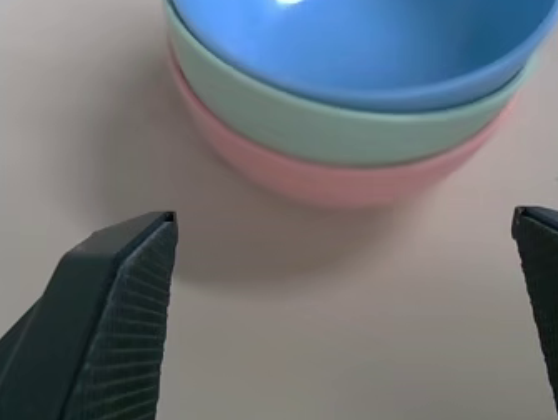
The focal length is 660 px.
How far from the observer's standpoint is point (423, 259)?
0.825 ft

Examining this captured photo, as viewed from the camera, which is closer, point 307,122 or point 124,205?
point 307,122

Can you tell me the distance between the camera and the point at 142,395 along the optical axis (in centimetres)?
8.1

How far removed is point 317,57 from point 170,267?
0.186 metres

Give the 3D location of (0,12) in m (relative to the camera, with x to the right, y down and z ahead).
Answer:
(-0.138, -0.098, 0.322)

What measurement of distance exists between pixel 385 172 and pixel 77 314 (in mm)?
153

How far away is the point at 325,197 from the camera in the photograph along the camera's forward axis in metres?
0.225

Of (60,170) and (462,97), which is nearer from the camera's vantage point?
(462,97)

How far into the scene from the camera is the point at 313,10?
0.278 m

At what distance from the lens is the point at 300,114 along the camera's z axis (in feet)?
0.630

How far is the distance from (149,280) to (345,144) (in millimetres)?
121

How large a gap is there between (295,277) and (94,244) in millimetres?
164

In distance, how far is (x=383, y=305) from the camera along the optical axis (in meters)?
0.238

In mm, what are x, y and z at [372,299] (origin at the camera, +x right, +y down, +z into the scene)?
(34, 32, 240)

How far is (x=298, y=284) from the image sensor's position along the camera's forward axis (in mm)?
243

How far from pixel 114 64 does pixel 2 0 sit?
7.8 centimetres

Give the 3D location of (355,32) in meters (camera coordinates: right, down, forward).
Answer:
(0.033, -0.076, 0.275)

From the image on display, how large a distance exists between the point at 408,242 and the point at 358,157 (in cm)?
6.5

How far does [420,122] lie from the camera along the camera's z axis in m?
0.193

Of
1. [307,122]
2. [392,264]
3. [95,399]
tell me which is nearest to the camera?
[95,399]

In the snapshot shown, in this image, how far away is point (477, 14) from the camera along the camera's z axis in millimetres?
256

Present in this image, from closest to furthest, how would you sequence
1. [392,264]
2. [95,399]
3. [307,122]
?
[95,399] < [307,122] < [392,264]

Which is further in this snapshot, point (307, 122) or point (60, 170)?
point (60, 170)
